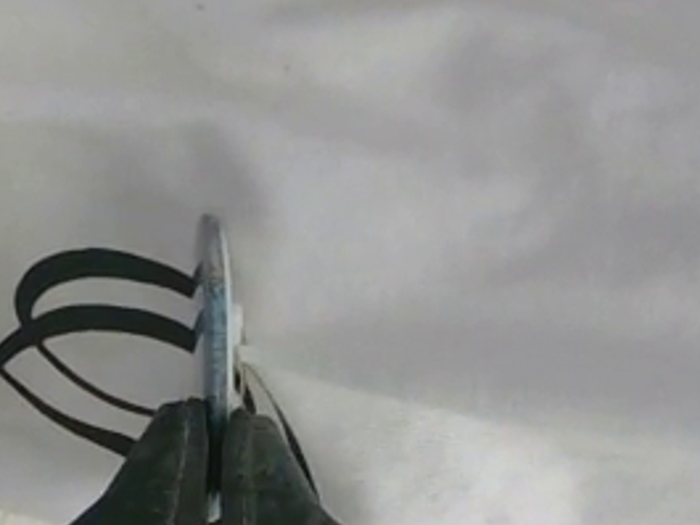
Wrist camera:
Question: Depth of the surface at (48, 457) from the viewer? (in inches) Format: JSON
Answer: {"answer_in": 7.1}

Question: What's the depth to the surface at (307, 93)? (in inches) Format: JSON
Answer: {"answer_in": 6.9}

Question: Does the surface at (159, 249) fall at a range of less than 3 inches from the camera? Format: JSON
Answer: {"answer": false}

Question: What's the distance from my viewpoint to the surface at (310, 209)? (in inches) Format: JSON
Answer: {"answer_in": 6.6}

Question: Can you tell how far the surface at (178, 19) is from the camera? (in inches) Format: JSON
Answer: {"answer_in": 7.1}

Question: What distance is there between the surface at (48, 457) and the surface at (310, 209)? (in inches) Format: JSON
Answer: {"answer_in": 2.3}

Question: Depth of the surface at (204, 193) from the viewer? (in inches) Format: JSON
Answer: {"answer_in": 6.7}

